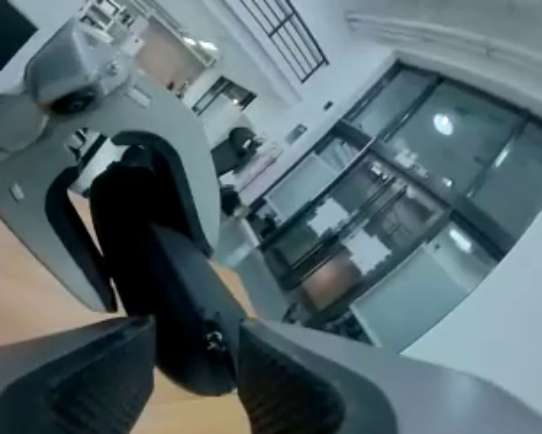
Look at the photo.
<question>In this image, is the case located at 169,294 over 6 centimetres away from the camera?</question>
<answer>yes</answer>
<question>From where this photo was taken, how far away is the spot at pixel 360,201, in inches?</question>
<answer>Maybe 154.7 inches.</answer>
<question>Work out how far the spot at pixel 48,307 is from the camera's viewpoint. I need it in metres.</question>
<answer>The depth is 0.317 metres.</answer>
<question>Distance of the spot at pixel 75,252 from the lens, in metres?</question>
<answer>Somewhere near 0.111 metres.</answer>
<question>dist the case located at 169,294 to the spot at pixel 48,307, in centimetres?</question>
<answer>It's about 36.0 centimetres.</answer>
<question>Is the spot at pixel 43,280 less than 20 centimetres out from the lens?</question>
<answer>no</answer>
